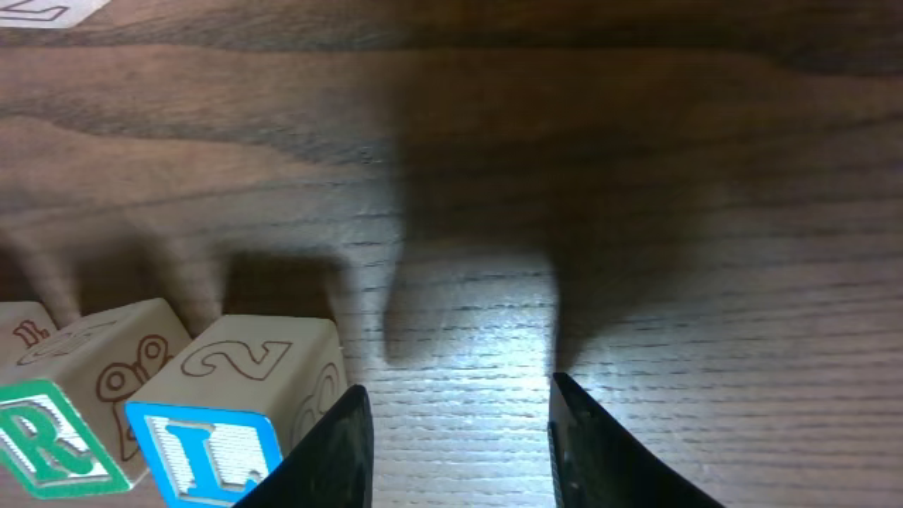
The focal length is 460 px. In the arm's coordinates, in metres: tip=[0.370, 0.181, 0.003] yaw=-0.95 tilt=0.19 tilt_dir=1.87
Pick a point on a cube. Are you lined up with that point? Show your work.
Cube: at (236, 400)
Going straight down, the gripper lands at: (455, 383)
Offset right in the image: about -0.035 m
Offset up in the image: about 0.013 m (measured in the arm's xy plane; from this camera angle, the point appears below the landing spot)
Image right, in the arm's axes = (cos(yaw), sin(yaw)) = (cos(-0.95), sin(-0.95)) = (0.582, -0.813)
Image up, in the arm's axes = (-sin(yaw), cos(yaw)) = (0.813, 0.582)
Move = offset right * image right + offset up * image up = -0.035 * (0.582, -0.813) + 0.013 * (0.813, 0.582) = (-0.010, 0.036) m
New position = tip + move = (0.370, 0.181) + (-0.010, 0.036) = (0.360, 0.217) m
Length of the move = sqrt((-0.010)^2 + 0.036^2) = 0.037 m
Lined up (within 0.02 m)? 0.037 >= 0.02, so no
